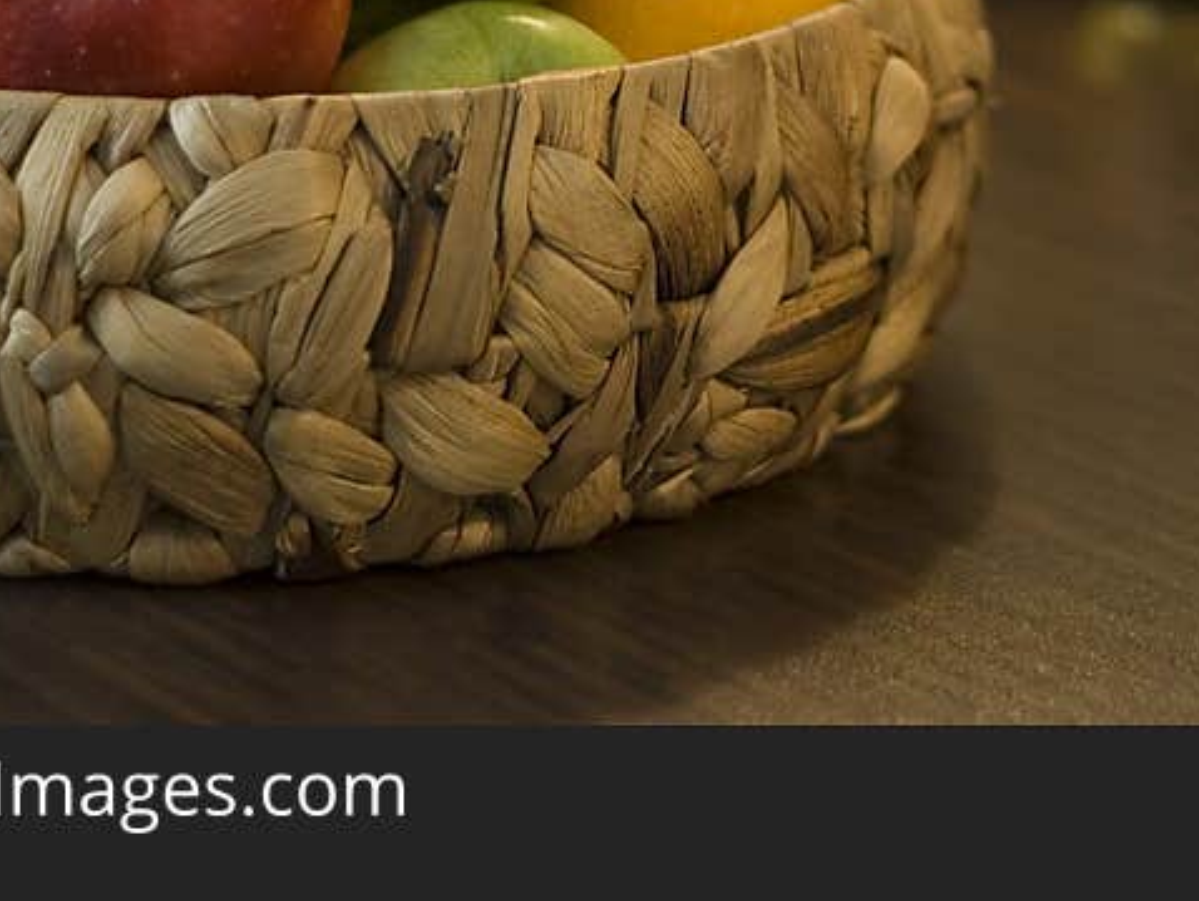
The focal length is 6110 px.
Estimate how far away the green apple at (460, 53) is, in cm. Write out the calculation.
Opposite edges: (334, 88), (614, 45)
Actual size ≈ 4.8 cm
Size in pixels = √((614 - 334)² + (88 - 45)²) = 283 px
Depth = focal length · actual size / size in pixels = 6110 · 4.8 / 283 = 103.6 cm
